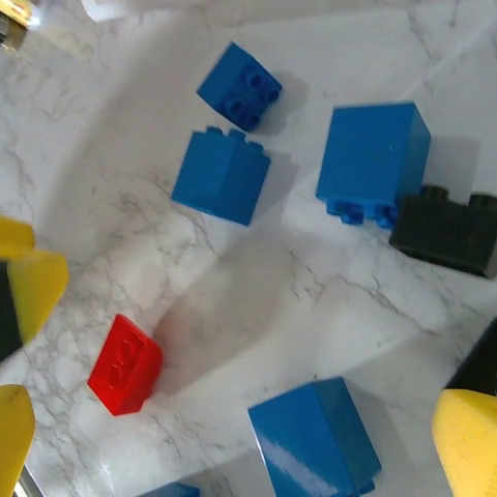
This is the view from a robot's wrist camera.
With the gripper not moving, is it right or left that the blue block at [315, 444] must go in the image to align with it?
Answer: left
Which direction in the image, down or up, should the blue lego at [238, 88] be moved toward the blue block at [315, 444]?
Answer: down
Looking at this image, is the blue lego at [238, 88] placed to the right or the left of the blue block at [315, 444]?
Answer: left
